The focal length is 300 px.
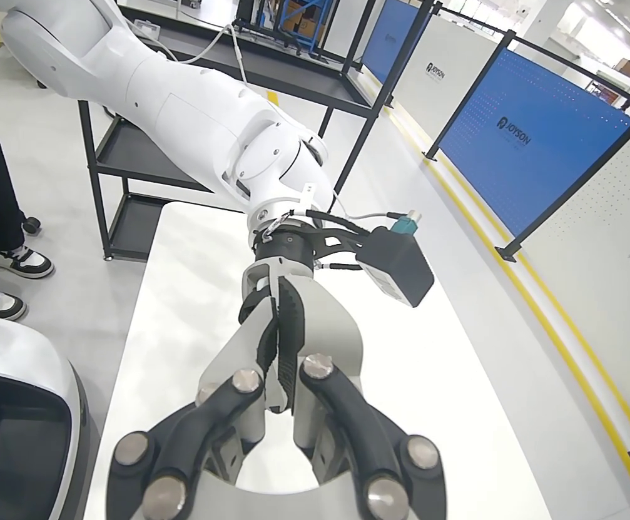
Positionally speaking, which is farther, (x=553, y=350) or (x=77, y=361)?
(x=553, y=350)

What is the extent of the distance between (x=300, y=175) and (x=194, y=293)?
23.6 cm

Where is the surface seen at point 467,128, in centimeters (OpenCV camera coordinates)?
(87.2, -75.4, 178.4)

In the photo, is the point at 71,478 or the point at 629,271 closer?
the point at 71,478

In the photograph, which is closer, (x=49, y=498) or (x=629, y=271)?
(x=49, y=498)

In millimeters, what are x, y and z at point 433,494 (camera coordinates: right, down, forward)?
(24, 46, 59)

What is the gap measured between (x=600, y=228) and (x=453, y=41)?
1.344 meters

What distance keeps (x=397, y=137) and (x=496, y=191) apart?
72.2 cm

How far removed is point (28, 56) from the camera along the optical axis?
0.264 m

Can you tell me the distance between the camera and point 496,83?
5.433 feet

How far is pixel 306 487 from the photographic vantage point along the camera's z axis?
33.2cm

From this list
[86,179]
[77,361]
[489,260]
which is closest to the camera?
[77,361]

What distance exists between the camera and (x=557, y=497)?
88.4cm

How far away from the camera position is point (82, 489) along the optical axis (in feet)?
1.699

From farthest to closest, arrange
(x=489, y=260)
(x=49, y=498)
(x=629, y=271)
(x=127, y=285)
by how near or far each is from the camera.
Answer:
(x=489, y=260) → (x=629, y=271) → (x=127, y=285) → (x=49, y=498)

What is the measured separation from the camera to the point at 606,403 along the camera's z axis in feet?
3.878

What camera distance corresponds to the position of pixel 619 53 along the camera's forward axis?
3.276 metres

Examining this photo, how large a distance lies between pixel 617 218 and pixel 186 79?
1637 millimetres

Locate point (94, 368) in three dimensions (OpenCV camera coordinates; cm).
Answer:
(-50.9, 25.0, 66.9)

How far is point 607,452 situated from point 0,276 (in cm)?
199.7

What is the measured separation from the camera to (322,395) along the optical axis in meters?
0.078

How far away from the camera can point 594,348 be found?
1283 millimetres

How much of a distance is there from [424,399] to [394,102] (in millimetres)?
2236
